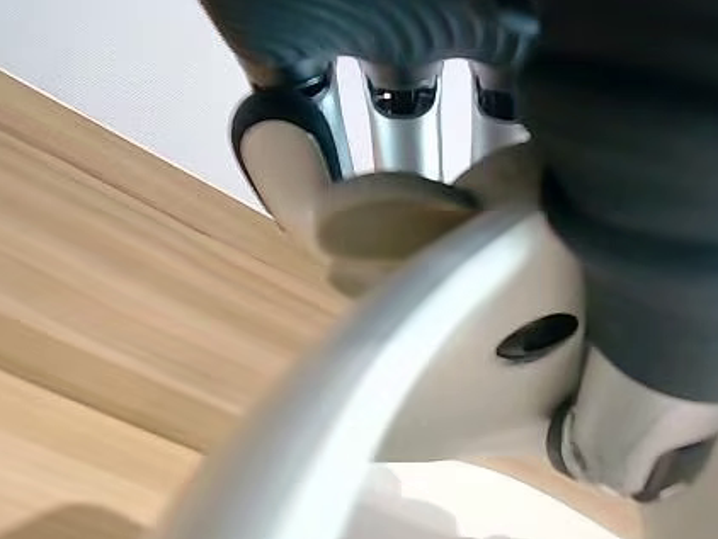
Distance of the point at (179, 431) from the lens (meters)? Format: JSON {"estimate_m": 0.121}
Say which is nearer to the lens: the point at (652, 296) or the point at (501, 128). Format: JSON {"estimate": "point at (652, 296)"}
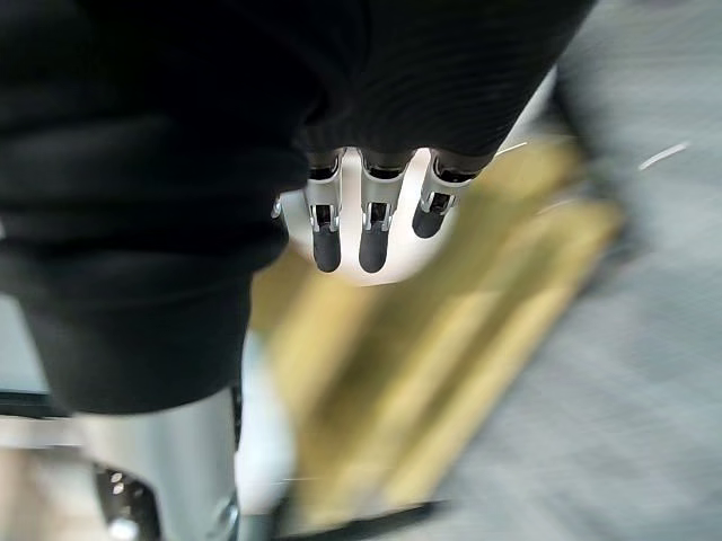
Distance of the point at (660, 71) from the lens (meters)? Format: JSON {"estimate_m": 0.538}
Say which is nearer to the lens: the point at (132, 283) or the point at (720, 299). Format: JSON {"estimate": "point at (132, 283)"}
